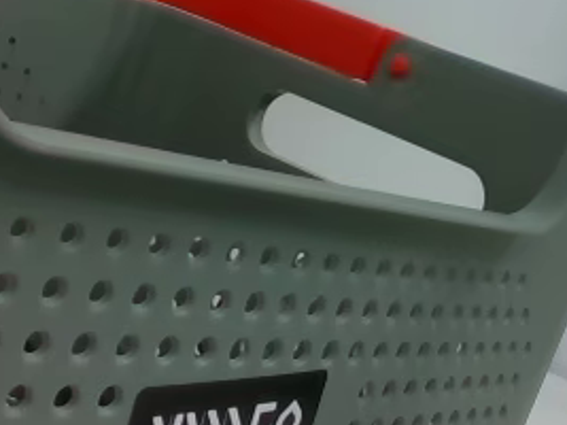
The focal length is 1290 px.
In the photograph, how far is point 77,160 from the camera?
212 mm

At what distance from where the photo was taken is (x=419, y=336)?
32.0 cm

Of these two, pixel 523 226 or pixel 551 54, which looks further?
pixel 551 54

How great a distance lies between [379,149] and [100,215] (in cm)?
53.3

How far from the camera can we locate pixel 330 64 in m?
0.499

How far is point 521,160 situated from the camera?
1.423 ft

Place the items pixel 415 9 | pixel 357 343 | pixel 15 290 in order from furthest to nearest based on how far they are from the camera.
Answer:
pixel 415 9, pixel 357 343, pixel 15 290

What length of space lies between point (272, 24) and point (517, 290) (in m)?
0.202

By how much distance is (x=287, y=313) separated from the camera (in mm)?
275

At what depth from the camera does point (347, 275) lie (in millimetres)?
285

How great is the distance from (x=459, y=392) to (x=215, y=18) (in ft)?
0.759

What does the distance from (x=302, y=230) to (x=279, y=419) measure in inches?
1.83

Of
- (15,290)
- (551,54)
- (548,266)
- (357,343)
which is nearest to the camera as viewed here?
(15,290)

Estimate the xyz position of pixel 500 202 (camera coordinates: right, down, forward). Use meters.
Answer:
(0.074, -0.003, 0.439)

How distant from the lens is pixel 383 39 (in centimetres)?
48.9

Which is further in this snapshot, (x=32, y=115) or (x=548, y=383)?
(x=548, y=383)

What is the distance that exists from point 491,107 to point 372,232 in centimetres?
17.4

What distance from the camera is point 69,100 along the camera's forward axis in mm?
520

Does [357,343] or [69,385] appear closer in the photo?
[69,385]

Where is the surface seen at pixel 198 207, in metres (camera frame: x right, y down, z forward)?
(-0.016, -0.001, 0.242)

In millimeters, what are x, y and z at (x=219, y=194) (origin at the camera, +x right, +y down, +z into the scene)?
(-12, -3, 243)

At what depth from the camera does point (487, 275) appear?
334 mm

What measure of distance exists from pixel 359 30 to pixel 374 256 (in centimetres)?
22.1
